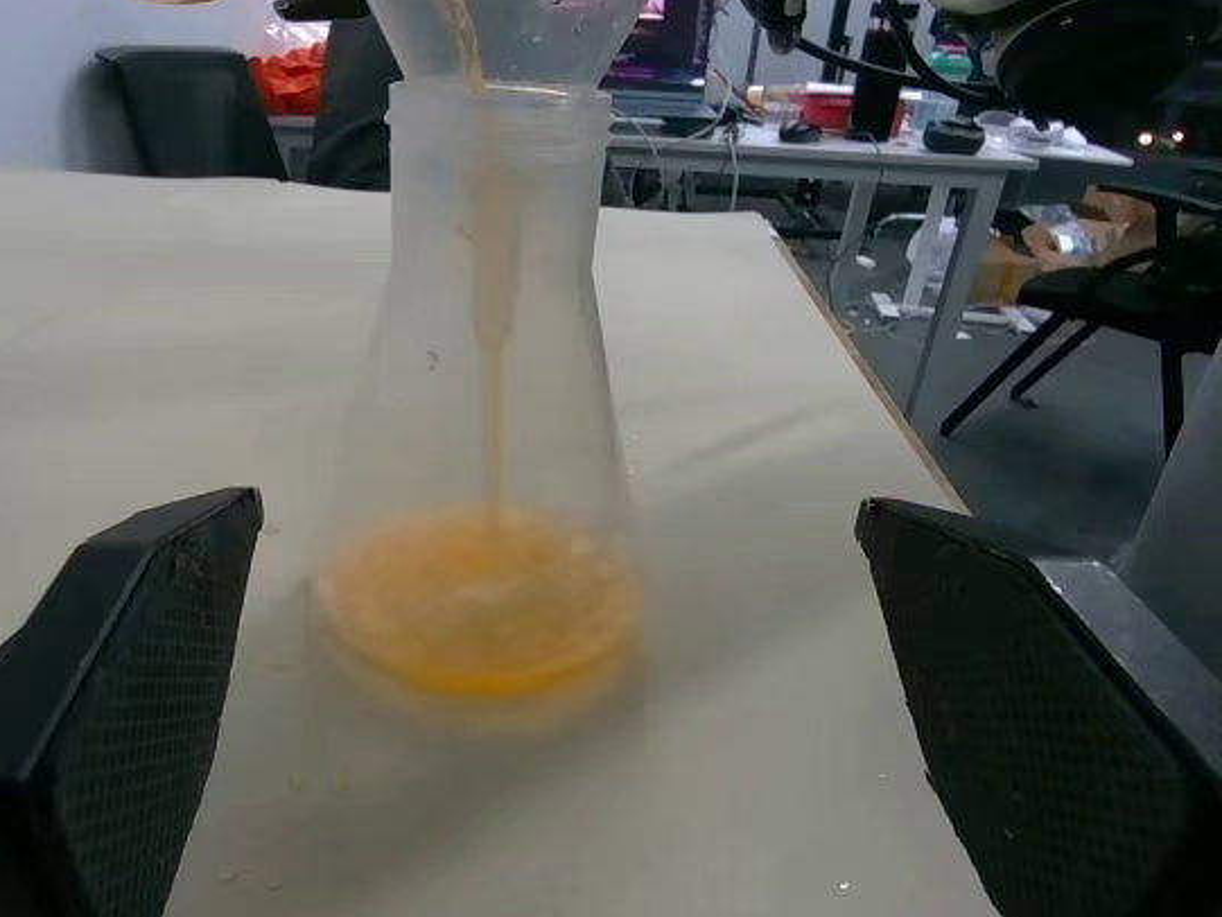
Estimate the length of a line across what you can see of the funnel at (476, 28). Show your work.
True size ≈ 4.3 cm
Edge pixels: (380, 24), (624, 35)
Apparent size = √((624 − 380)² + (35 − 24)²) = 244 px
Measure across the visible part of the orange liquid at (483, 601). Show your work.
True size ≈ 8.4 cm
Edge pixels: (324, 601), (638, 601)
Apparent size = 638 − 324 = 314 px
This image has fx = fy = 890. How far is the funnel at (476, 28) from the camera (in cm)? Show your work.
Depth = focal length × true size ÷ apparent size = 890 × 4.3 ÷ 244 = 15.7 cm
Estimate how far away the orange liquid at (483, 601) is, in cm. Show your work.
Depth = focal length × true size ÷ apparent size = 890 × 8.4 ÷ 314 = 23.8 cm
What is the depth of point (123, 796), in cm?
6.6
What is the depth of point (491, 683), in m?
0.209
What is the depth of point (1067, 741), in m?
0.067
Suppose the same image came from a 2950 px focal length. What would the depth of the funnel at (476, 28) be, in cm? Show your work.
Depth = focal length × true size ÷ apparent size = 2950 × 4.3 ÷ 244 = 52.0 cm
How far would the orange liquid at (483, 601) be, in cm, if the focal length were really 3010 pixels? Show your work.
Depth = focal length × true size ÷ apparent size = 3010 × 8.4 ÷ 314 = 80.5 cm
